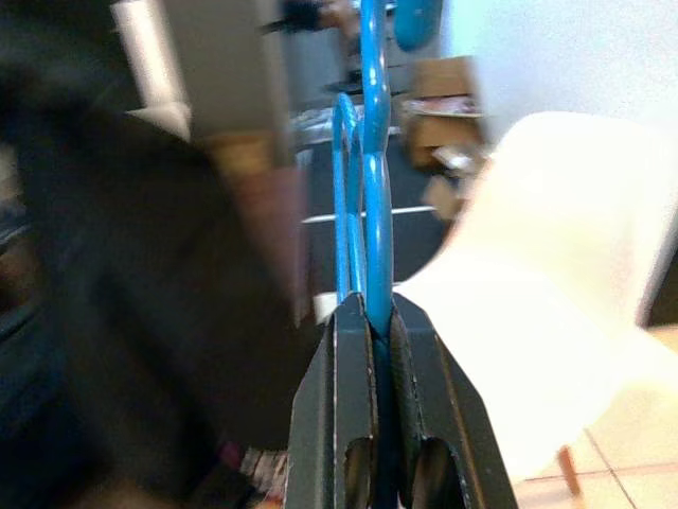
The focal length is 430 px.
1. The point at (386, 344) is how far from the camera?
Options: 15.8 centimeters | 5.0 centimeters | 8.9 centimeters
8.9 centimeters
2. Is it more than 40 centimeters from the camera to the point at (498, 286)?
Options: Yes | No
Yes
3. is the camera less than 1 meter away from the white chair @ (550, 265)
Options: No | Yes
Yes
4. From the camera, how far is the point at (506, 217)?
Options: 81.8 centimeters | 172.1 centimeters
81.8 centimeters
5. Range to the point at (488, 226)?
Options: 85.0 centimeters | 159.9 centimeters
85.0 centimeters
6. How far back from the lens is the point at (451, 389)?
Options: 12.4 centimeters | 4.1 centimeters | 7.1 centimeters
7.1 centimeters
